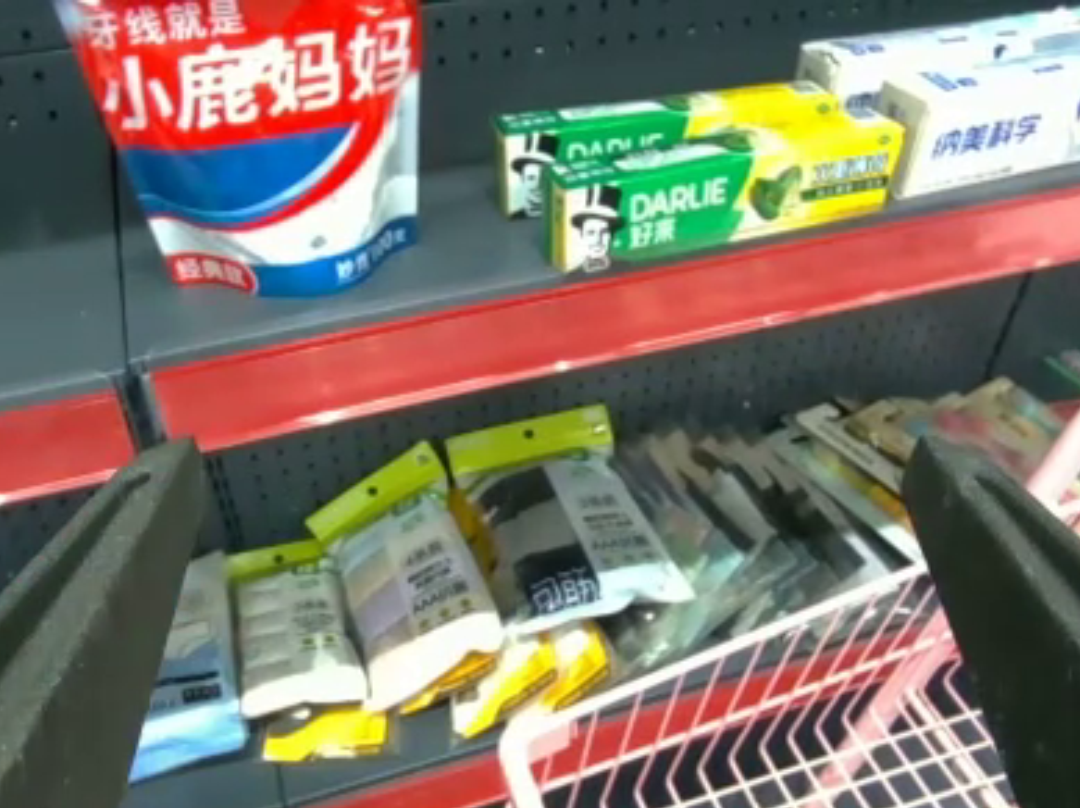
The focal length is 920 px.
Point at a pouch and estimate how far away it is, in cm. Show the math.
Pixel: (262, 140)
Edge pixels: (117, 148), (417, 148)
Apparent span = 417 - 117 = 300 px
Physical span ≈ 13.6 cm
Distance from the camera = focal length * physical span / apparent span = 920 * 13.6 / 300 = 41.7 cm
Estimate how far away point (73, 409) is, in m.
0.401
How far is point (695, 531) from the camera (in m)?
0.856
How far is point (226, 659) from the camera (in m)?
0.753
